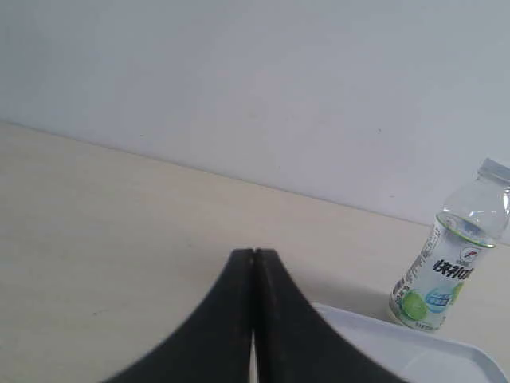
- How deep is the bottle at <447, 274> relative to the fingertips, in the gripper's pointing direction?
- 28.0cm
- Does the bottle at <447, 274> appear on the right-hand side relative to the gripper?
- yes
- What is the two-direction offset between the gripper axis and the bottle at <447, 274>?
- right 21.9cm, down 19.3cm
